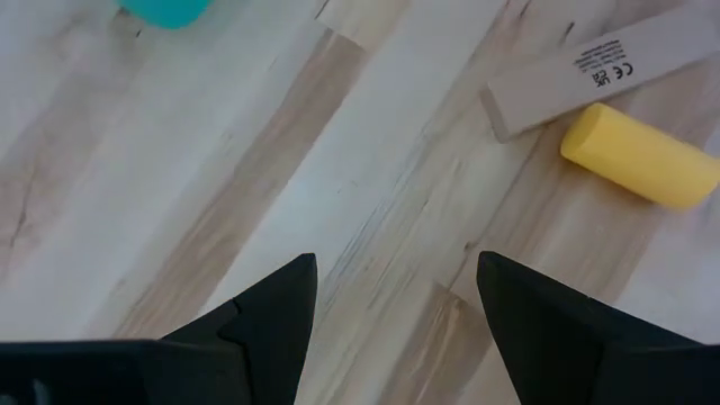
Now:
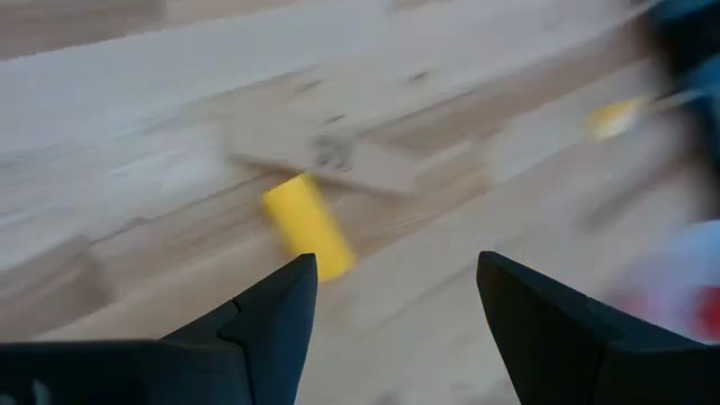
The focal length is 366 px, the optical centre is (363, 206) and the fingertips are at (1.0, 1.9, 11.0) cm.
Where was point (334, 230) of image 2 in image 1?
[664, 135]
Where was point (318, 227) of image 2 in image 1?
[658, 144]
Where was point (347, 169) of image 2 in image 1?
[629, 70]
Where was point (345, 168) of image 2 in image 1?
[627, 70]
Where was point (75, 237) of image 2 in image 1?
[436, 287]
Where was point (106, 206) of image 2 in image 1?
[438, 247]
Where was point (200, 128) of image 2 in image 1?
[460, 127]
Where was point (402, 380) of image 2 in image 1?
out of view
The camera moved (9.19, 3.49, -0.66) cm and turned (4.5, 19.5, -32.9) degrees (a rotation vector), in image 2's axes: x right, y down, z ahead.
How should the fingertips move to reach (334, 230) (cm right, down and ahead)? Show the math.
Match in image 1: (664, 135)
Lens distortion: small
Corrected for the turn = (664, 135) rotated by (-4.5, -19.5, 32.9) degrees = (486, 286)
Parallax in x = 486 − 334 = 152 px
Pixels from centre = 486 − 363 = 123 px
Depth = (focal length × move right − pixels from centre × move ahead) ÷ parallax = (366 × 9.19 − 123 × (-0.66)) ÷ 152 = (3363.54 − (-81.18)) ÷ 152 = 3444.72 ÷ 152 = 22.7 cm
Right of the camera = (x − centre x) × depth ÷ focal length = (334 − 363) × 22.7 ÷ 366 = -1.8 cm
Down from the camera = (y − centre y) × depth ÷ focal length = (230 − 206) × 22.7 ÷ 366 = 1.5 cm
From the fingertips = (right, down, depth) − fingertips = (-1.8, 1.5, 22.7) − (1.0, 1.9, 11.0) = (-2.8, -0.4, 11.7) cm
Is that point where the fingertips would close? no
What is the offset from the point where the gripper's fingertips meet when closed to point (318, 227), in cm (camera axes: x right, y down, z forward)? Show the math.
Match in image 1: (658, 144)
Lens distortion: small
Corrected for the turn = (658, 144) rotated by (-4.5, -19.5, 32.9) degrees = (480, 290)
Parallax in x = 480 − 318 = 162 px
Pixels from centre = 480 − 363 = 117 px
Depth = (focal length × move right − pixels from centre × move ahead) ÷ parallax = (366 × 9.19 − 117 × (-0.66)) ÷ 162 = (3363.54 − (-77.22)) ÷ 162 = 3440.76 ÷ 162 = 21.2 cm
Right of the camera = (x − centre x) × depth ÷ focal length = (318 − 363) × 21.2 ÷ 366 = -2.6 cm
Down from the camera = (y − centre y) × depth ÷ focal length = (227 − 206) × 21.2 ÷ 366 = 1.2 cm
From the fingertips = (right, down, depth) − fingertips = (-2.6, 1.2, 21.2) − (1.0, 1.9, 11.0) = (-3.6, -0.7, 10.2) cm
Is that point where the fingertips would close? no
